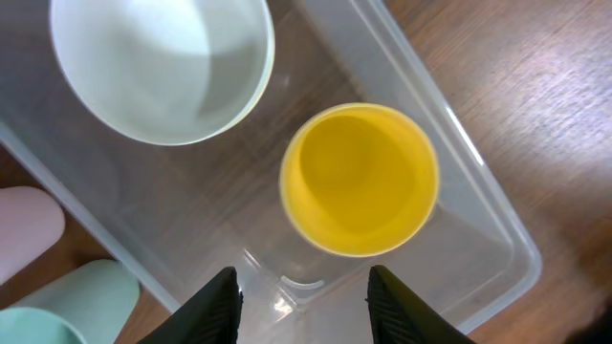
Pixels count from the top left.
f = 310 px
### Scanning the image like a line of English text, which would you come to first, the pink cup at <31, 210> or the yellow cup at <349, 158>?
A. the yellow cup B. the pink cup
B

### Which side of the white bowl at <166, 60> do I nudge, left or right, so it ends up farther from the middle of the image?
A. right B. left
A

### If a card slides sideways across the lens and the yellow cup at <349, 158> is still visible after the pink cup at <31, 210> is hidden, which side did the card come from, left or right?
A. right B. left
B

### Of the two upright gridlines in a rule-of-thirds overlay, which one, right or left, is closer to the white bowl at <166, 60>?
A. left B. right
A

